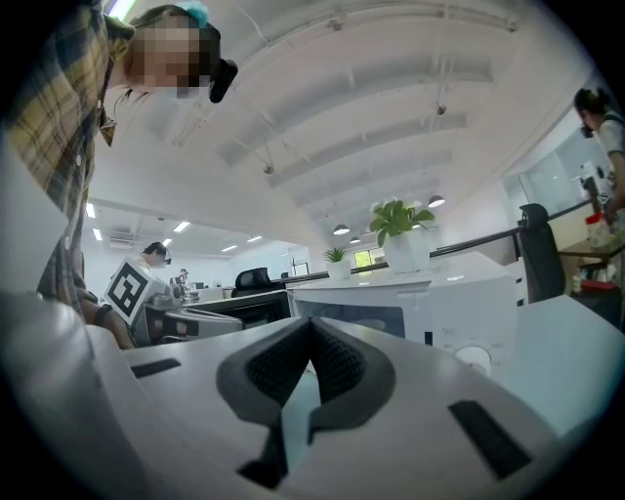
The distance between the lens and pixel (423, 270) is 21cm.
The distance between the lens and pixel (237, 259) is 519cm.
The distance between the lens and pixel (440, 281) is 12cm.
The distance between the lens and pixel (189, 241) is 389cm.
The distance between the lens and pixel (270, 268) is 534cm.
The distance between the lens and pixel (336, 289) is 26cm.
